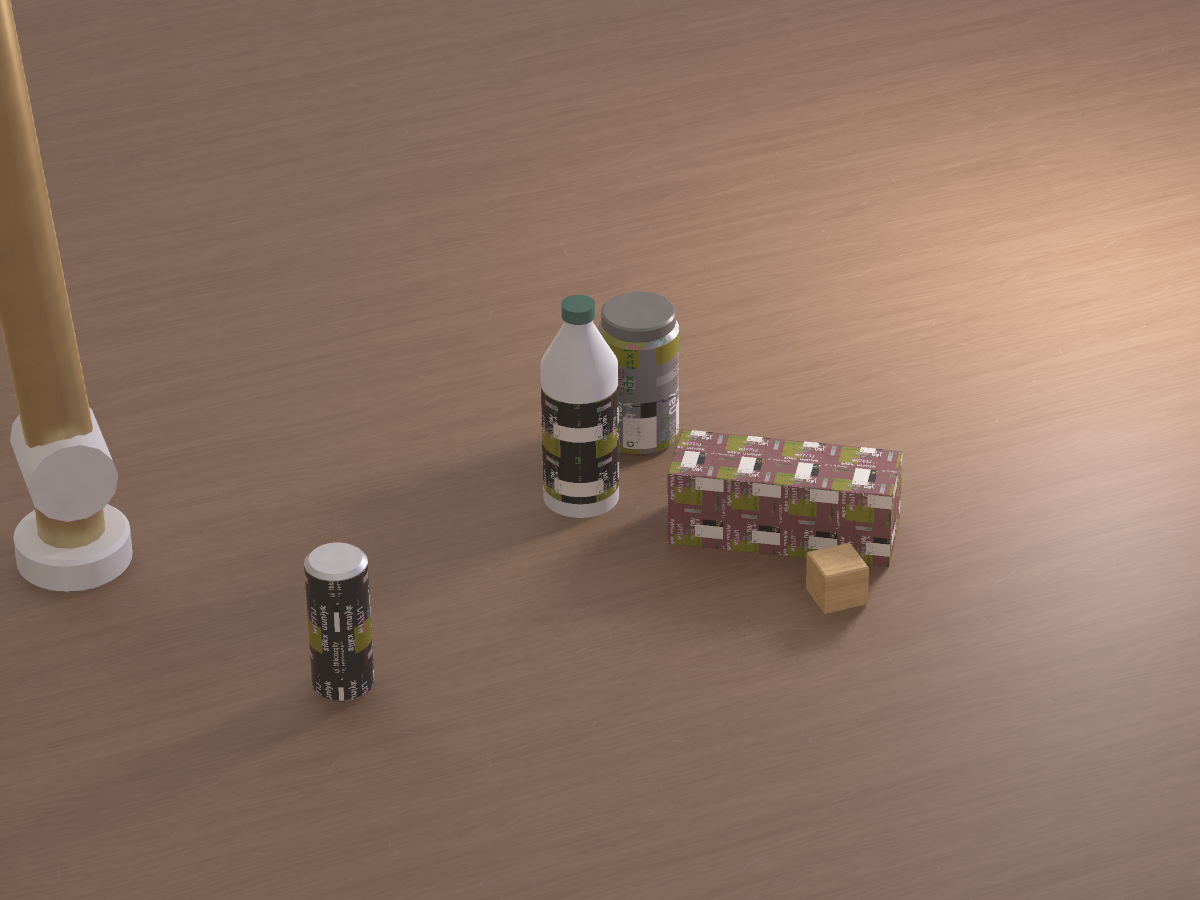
Query: Camera-to-bottle at [579, 416] range? Tell me briefly.
Result: Close to 11.0 ft.
Query: Compute the depth of the block at [837, 578] in camera coordinates. Tell me briefly.
Result: Depth: 10.7 ft.
Query: depth of the jar at [644, 369]
Tell me briefly.
Result: It's roughly 11.2 ft from the lens.
Query: For this image, determine the depth of pixel [789, 482]. Tell me briefly.
Result: Approximately 10.9 ft.
